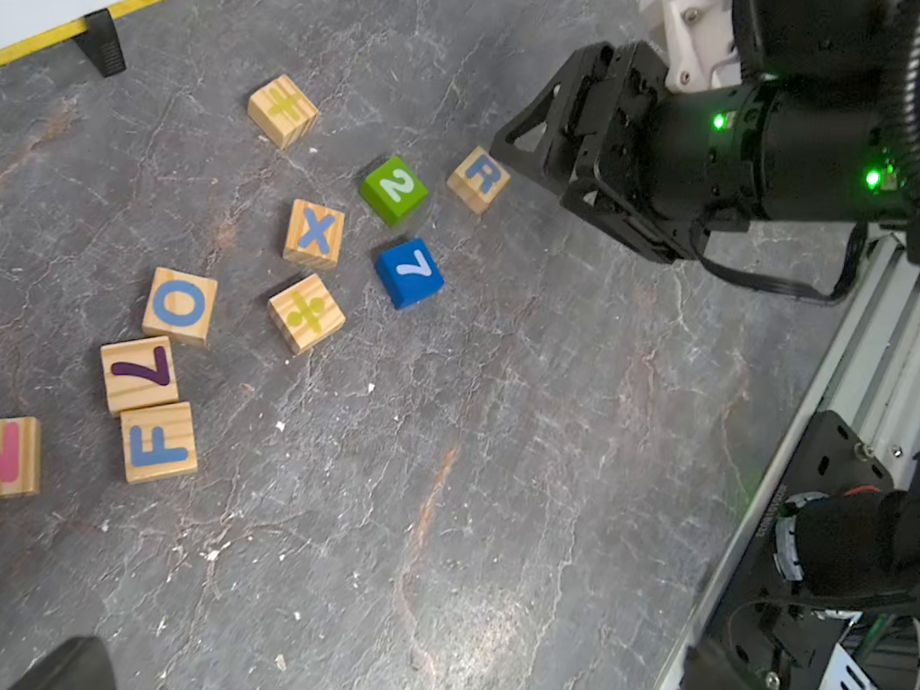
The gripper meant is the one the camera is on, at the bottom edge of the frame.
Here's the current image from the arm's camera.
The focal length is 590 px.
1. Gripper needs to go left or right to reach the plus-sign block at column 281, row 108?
The answer is left.
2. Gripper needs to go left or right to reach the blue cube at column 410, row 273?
The answer is right.
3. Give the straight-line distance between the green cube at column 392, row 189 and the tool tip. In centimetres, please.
The gap is 28.9 cm.
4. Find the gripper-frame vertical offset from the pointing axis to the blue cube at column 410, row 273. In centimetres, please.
Move 3.1 cm down.
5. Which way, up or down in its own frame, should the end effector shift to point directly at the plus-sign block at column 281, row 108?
Shift up.
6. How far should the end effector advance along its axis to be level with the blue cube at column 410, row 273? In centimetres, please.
25.5 cm forward.
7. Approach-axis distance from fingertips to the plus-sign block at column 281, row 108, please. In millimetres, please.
About 301 mm.
